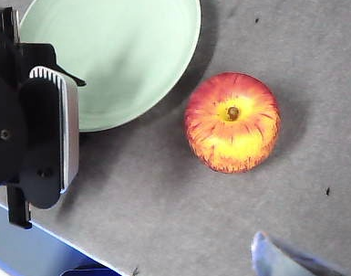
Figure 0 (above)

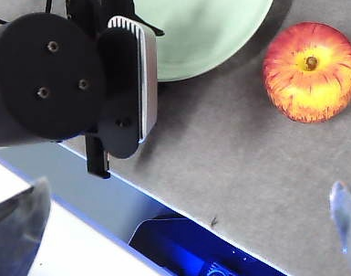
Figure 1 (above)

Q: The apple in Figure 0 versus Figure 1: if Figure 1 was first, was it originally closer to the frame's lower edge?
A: No.
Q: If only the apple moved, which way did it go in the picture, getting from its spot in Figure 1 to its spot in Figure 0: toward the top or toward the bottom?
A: Toward the bottom.
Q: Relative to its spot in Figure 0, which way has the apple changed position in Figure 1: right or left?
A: Right.
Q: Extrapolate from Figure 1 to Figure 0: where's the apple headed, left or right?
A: Left.
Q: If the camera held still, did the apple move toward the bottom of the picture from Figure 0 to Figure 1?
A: No.
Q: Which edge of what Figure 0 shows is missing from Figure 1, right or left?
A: Right.
